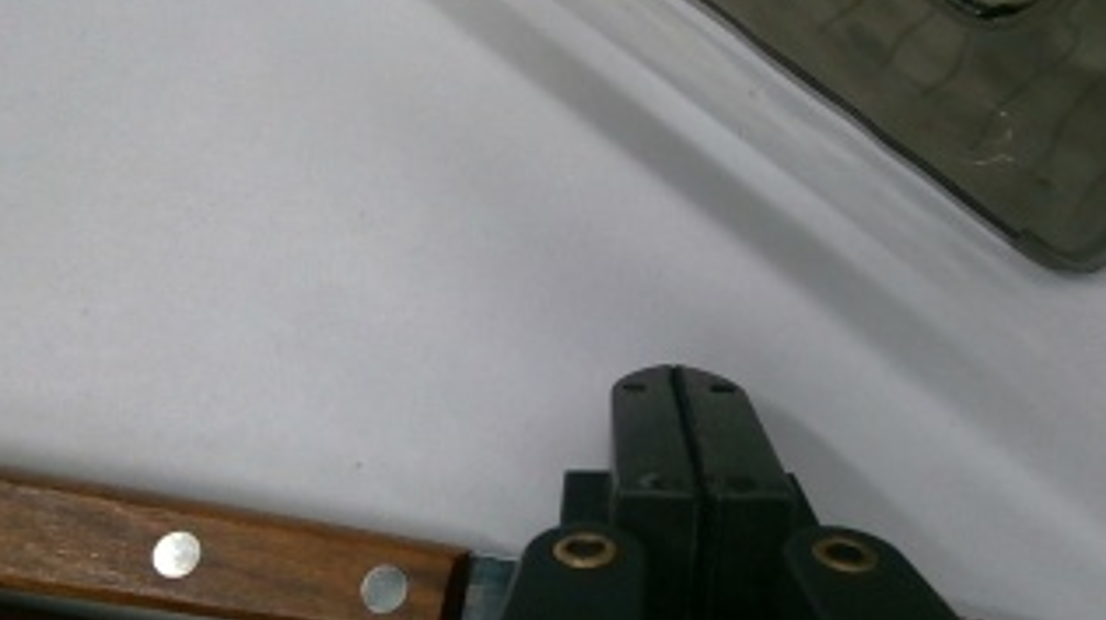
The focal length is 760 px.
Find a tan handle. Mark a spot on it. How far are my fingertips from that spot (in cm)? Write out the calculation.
Where the fingertips would meet: pixel (654, 416), depth ≈ 11.2 cm
Tan handle: pixel (36, 537), depth ≈ 9.8 cm
Forward = object depth - fingertip depth = 9.8 - 11.2 = -1.4 cm
Right of the fingertips ≈ -8.1 cm
Down from the fingertips ≈ 1.5 cm
Straight-line distance = √(forward² + right² + down²) = √((-1.4)² + (-8.1)² + 1.5²) = 8.4 cm
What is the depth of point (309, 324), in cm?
11.5
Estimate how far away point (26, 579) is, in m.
0.097
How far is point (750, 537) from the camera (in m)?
0.072
